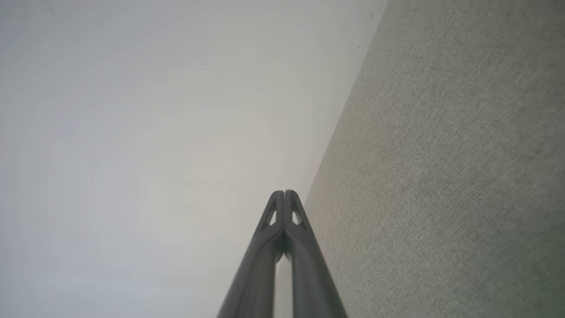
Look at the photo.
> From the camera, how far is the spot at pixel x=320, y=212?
361 millimetres
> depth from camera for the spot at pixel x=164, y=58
493 millimetres
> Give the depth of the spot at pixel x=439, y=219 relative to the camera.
153 millimetres
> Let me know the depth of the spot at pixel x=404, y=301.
169 millimetres
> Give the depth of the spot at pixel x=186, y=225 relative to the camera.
723 millimetres
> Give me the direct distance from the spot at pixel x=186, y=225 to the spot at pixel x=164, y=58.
506 millimetres
